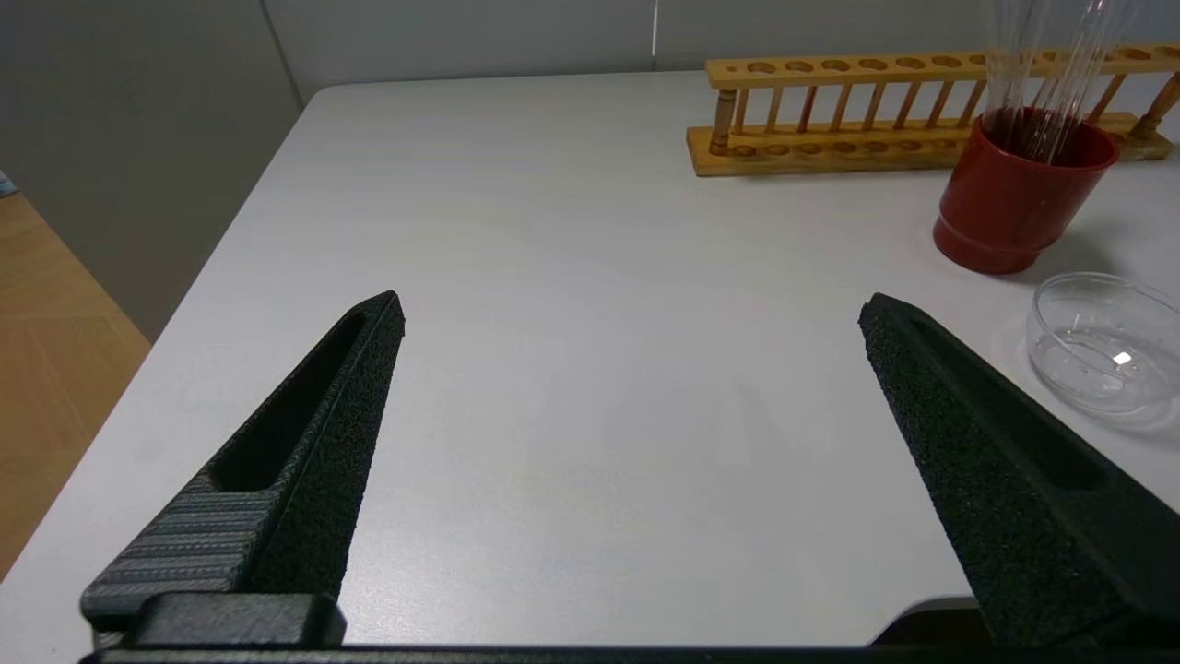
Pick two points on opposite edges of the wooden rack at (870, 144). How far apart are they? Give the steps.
True span ≈ 7.7 cm
Opposite edges: (835, 57), (838, 171)
Span in pixels = √((838 − 835)² + (171 − 57)²) = 114 px
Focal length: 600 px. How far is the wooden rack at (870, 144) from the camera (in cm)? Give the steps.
Depth = focal length × true span / span in pixels = 600 × 7.7 / 114 = 40.5 cm
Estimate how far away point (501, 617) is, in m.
0.225
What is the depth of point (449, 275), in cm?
36.2
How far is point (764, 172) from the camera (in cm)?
43.0
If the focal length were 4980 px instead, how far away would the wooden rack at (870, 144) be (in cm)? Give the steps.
Depth = focal length × true span / span in pixels = 4980 × 7.7 / 114 = 336.4 cm
